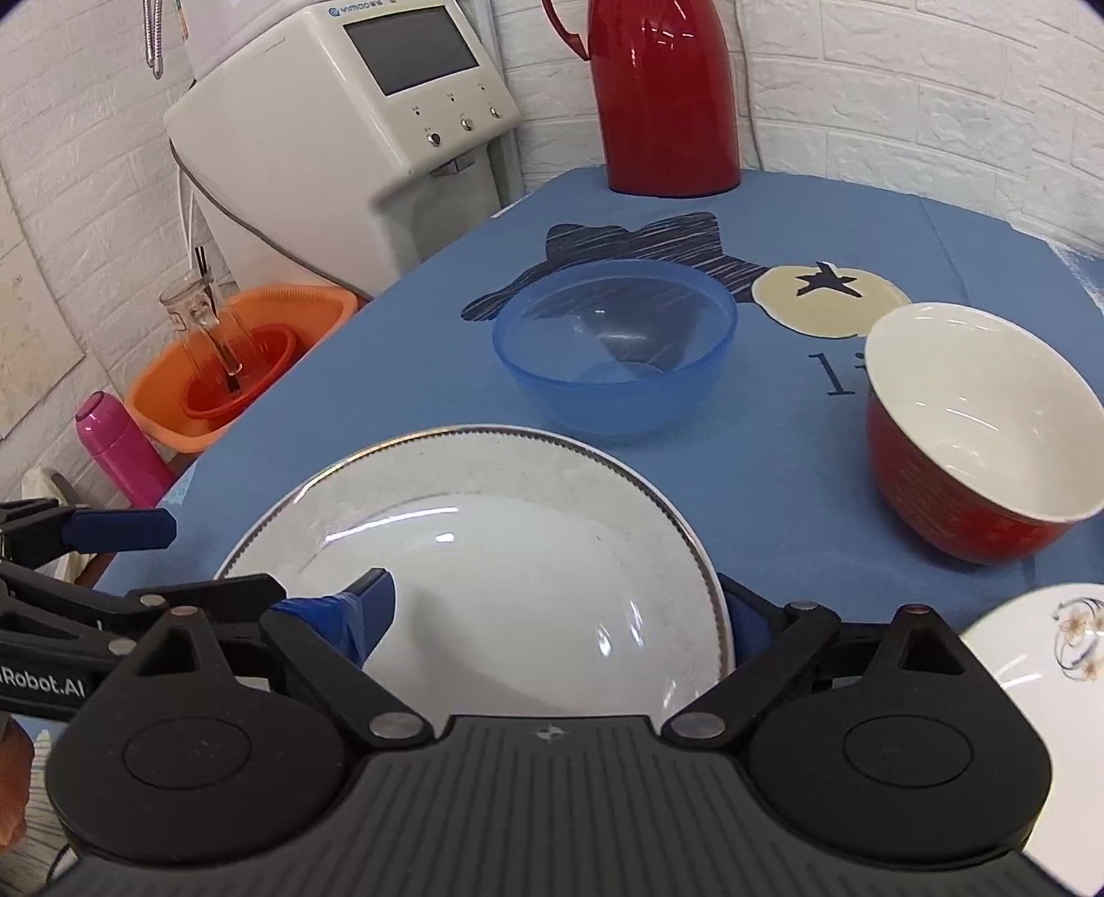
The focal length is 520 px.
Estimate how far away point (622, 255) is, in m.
0.339
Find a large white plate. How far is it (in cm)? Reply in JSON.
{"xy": [553, 586], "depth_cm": 14.8}
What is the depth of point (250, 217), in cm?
54.3
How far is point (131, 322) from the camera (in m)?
0.600
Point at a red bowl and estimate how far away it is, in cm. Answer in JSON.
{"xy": [983, 425], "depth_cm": 15.5}
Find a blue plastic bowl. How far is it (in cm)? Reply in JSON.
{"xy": [619, 347], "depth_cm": 24.6}
